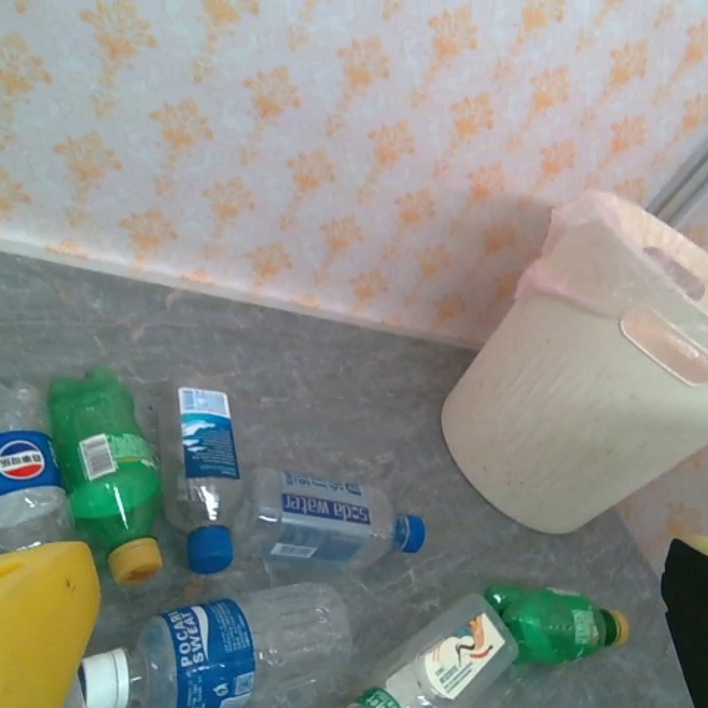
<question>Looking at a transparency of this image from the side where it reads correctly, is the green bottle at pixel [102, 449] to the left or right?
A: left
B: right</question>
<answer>A: left</answer>
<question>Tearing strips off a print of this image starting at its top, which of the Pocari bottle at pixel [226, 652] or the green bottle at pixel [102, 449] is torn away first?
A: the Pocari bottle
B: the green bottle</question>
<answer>B: the green bottle</answer>
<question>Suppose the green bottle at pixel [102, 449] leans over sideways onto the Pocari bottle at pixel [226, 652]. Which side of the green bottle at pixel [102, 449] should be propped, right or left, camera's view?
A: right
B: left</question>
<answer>A: right</answer>
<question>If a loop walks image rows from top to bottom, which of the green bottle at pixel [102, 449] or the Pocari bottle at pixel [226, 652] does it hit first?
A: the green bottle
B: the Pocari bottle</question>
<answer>A: the green bottle</answer>
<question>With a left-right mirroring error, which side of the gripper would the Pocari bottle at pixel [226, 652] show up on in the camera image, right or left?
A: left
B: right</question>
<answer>B: right</answer>
